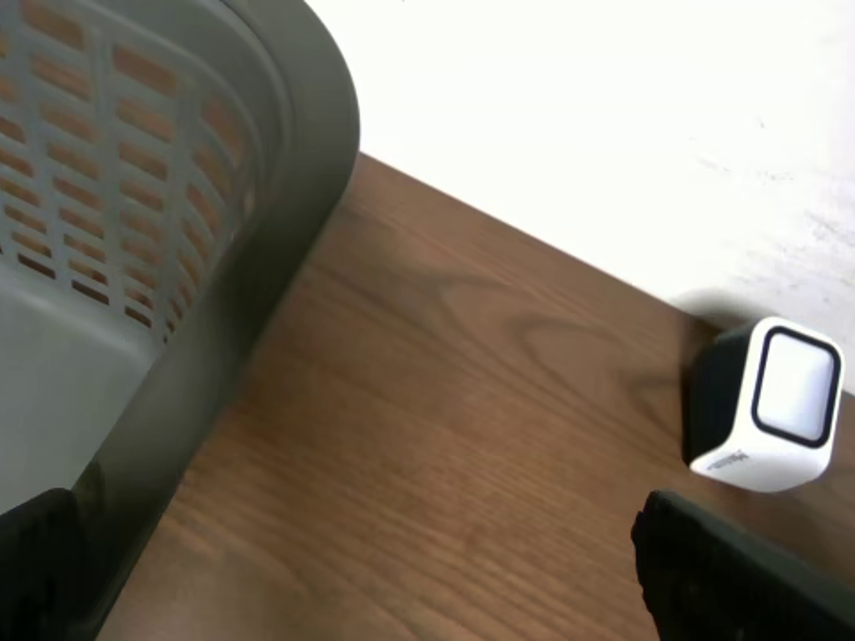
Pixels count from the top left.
(1) Tell me how far into the scene the grey basket sits, measured from the camera.
Solution: 25.6 centimetres
(2) From the camera, how far is the white barcode scanner?
Solution: 43.8 centimetres
(3) Estimate the real-world distance between the white barcode scanner at (765, 376) and the grey basket at (48, 154).
Solution: 50.0 centimetres
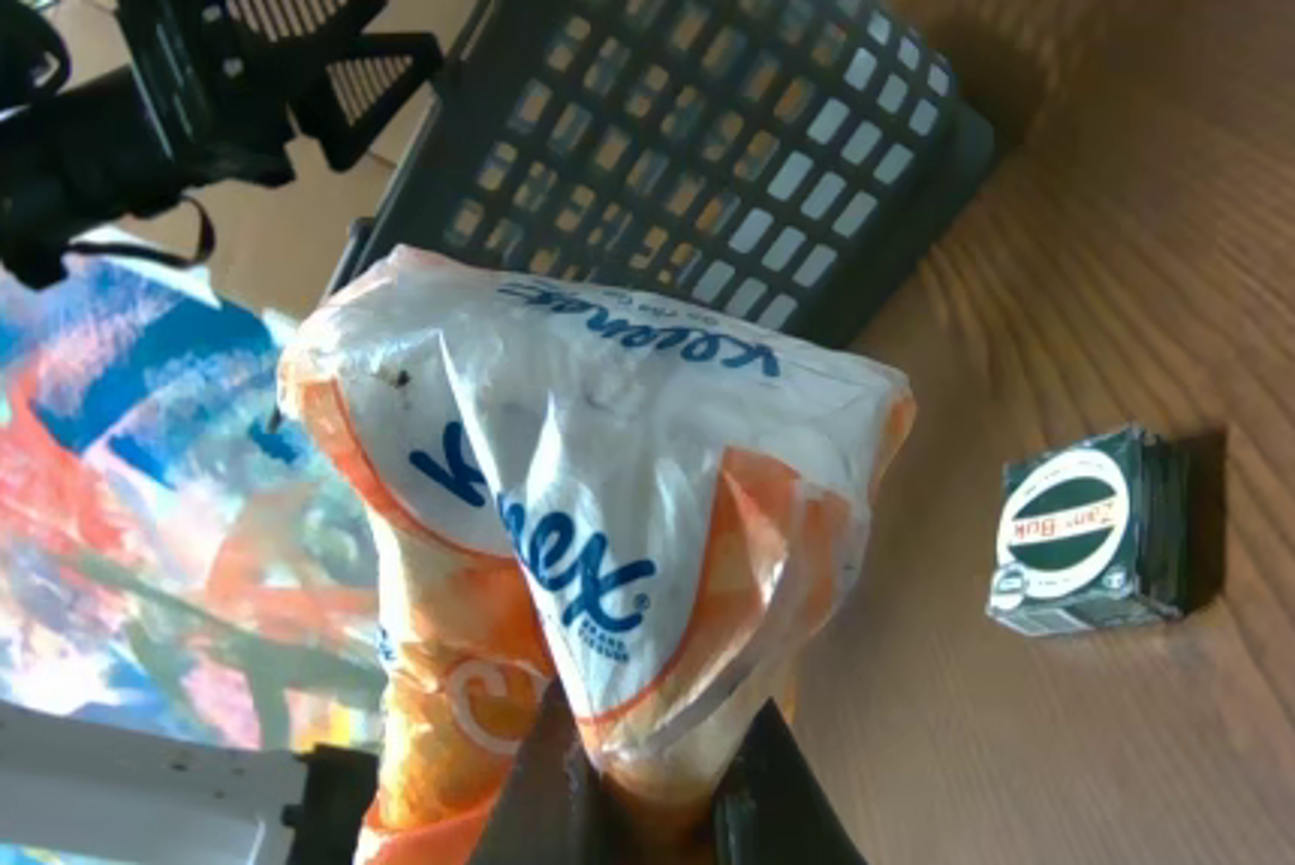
(4) Tell me how far into the scene the dark green Zam-Buk box sits, measured from the camera.
Solution: 32.3 centimetres
(5) From the camera, how far is the orange-and-white packet?
Solution: 7.8 centimetres
(6) Estimate the real-world distance between the orange-and-white packet at (609, 453) and the dark green Zam-Buk box at (1091, 544).
Solution: 29.4 centimetres
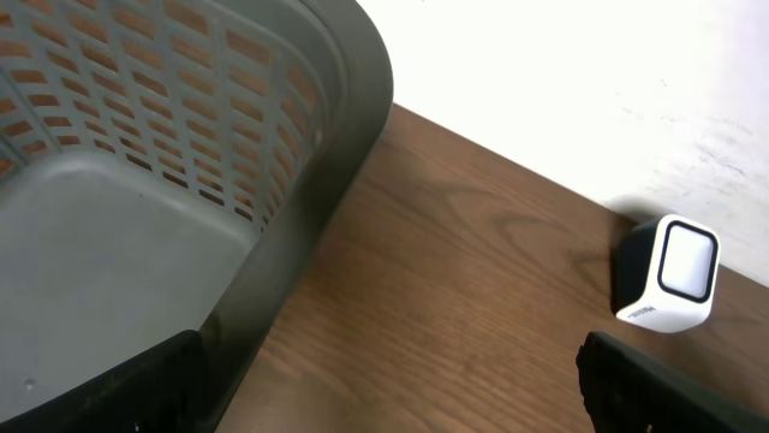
(7) Tell me how far into the scene the grey basket sits, measured from the camera.
Solution: 25.4 centimetres
(8) From the camera, how far is the white barcode scanner?
Solution: 43.8 centimetres
(9) Estimate the real-world distance between the white barcode scanner at (666, 256) and the grey basket at (185, 104).
Solution: 49.9 centimetres
